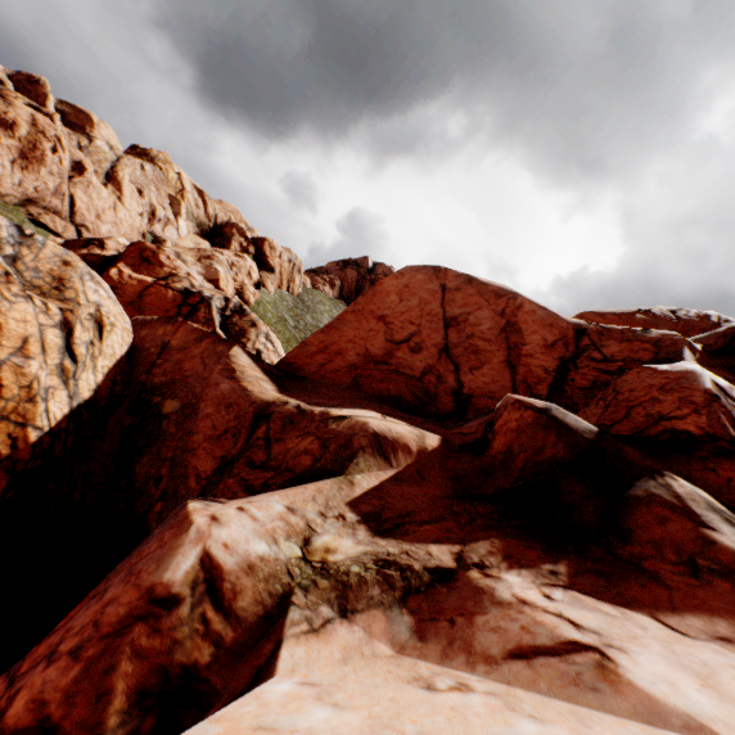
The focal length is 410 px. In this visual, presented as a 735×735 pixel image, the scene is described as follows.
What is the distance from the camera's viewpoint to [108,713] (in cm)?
528

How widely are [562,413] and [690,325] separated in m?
21.0

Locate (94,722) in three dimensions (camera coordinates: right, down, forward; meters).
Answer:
(-3.47, 4.54, 5.22)

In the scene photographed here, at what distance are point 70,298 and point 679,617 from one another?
1911cm

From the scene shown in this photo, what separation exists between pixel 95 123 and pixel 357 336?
24.6m

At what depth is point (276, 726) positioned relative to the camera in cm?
373

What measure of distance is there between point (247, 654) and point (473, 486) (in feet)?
24.7

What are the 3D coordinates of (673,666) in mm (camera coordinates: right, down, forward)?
(4043, 3941, 5236)

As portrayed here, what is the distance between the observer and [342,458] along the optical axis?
11.2 m

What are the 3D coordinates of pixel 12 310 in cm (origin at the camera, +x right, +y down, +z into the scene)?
(-1098, -175, 1303)

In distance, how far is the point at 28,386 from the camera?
12795 millimetres

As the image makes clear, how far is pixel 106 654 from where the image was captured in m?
5.69

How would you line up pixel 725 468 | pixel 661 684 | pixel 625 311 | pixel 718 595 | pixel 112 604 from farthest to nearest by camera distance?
pixel 625 311, pixel 725 468, pixel 718 595, pixel 112 604, pixel 661 684

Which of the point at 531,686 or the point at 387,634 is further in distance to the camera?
the point at 387,634

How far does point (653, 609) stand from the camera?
6841mm

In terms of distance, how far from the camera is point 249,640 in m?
6.29

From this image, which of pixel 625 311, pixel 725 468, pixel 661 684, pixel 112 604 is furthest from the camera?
pixel 625 311

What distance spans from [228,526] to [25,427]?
9.22 meters

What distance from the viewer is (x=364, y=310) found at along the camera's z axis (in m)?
25.2

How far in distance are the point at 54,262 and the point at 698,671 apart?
2037 centimetres

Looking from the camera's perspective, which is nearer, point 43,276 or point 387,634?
point 387,634

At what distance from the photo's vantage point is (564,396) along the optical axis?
1874cm
